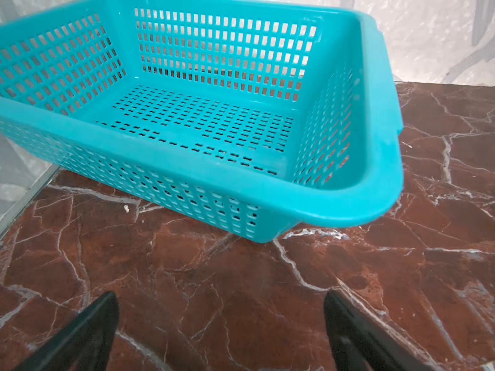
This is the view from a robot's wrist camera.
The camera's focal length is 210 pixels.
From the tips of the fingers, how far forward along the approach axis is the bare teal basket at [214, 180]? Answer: 1.2 centimetres
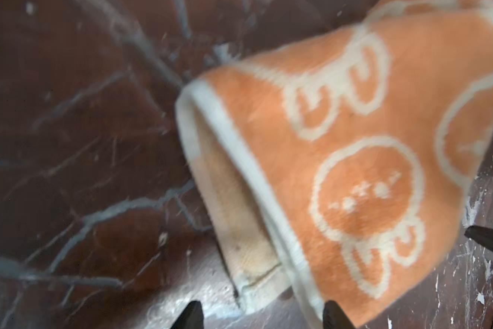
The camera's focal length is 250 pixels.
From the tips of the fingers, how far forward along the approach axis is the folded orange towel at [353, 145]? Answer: 3.1 centimetres
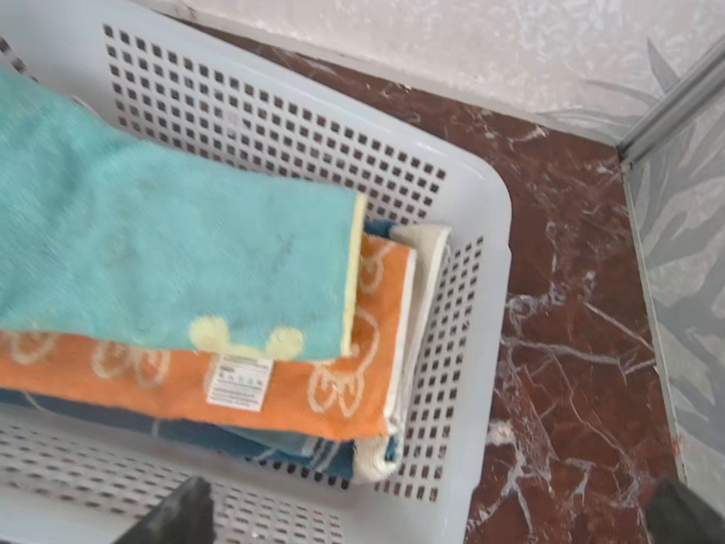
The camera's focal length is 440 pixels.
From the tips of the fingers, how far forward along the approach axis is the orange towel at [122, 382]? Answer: 13.4 centimetres
